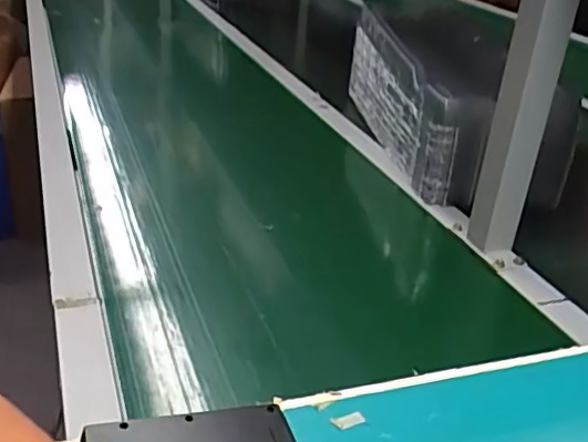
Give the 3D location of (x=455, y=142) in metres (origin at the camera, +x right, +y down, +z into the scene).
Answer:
(0.191, -0.093, 0.798)

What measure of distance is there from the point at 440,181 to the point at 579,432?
0.395m

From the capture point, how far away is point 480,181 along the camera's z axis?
75.6cm

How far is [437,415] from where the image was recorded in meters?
0.501

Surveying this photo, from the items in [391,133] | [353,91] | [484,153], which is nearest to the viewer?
[484,153]

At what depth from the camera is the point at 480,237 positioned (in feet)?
2.480

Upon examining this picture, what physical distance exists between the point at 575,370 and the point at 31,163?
1.667 m

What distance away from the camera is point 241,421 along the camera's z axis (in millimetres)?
433

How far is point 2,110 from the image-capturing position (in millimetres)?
2082

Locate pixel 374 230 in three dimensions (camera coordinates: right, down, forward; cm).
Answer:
(11.2, 1.4, 93.1)

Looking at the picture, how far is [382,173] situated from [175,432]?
1.998ft

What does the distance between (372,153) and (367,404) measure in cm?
54.9

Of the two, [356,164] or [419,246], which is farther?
[356,164]

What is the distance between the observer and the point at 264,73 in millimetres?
1523

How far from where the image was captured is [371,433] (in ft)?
1.586

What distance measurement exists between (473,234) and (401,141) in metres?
0.223

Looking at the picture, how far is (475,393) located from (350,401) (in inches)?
4.02

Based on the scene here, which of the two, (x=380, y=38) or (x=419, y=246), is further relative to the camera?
(x=380, y=38)

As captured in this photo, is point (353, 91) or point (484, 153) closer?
point (484, 153)

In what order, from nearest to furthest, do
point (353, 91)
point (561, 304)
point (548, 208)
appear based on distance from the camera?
point (561, 304) → point (548, 208) → point (353, 91)

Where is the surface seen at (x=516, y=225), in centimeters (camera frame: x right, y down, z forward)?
(24.4, 0.5, 73.8)

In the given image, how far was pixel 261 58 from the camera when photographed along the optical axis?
1.503m

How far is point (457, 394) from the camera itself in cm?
52.3
